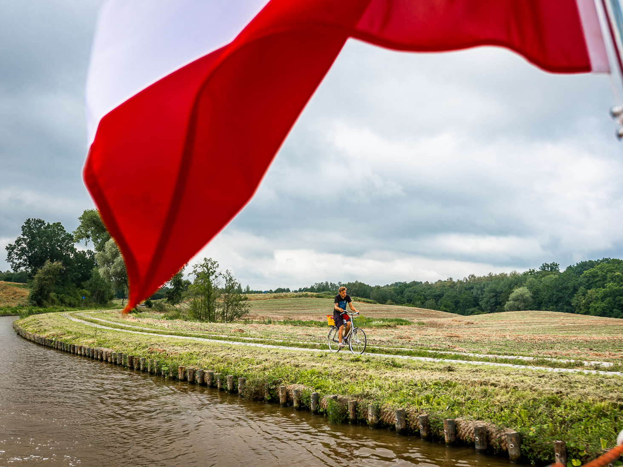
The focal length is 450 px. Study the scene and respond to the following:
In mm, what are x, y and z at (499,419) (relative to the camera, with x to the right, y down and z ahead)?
(3231, 3200, 7640)

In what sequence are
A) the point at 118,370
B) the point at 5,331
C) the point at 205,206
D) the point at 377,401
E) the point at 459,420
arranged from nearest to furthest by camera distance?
the point at 205,206, the point at 459,420, the point at 377,401, the point at 118,370, the point at 5,331

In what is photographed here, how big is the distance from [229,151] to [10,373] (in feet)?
62.5

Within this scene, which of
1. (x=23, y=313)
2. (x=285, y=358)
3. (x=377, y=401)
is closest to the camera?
(x=377, y=401)

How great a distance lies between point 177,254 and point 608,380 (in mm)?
9824

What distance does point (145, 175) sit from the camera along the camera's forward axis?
2374mm

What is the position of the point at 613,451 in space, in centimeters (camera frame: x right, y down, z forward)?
(168, 122, 248)

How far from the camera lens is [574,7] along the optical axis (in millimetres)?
2203

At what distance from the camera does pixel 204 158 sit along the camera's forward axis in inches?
93.5

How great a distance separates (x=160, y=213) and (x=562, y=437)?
7.16 m

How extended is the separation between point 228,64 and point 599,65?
5.83ft

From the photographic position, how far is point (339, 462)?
7.44 metres

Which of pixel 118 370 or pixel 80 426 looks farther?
pixel 118 370

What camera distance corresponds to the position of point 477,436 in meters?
7.39

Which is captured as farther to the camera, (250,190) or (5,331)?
(5,331)

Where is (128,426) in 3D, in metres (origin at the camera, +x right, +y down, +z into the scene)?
(-4.07, 4.28, 9.99)

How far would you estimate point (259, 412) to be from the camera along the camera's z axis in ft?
35.3

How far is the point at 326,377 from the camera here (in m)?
11.4

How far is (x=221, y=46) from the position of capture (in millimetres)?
2610

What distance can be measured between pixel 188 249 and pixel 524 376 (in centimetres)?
960

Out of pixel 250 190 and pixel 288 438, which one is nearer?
pixel 250 190

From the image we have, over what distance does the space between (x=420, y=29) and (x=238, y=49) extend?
2.90 feet

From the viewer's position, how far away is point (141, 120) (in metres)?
2.47
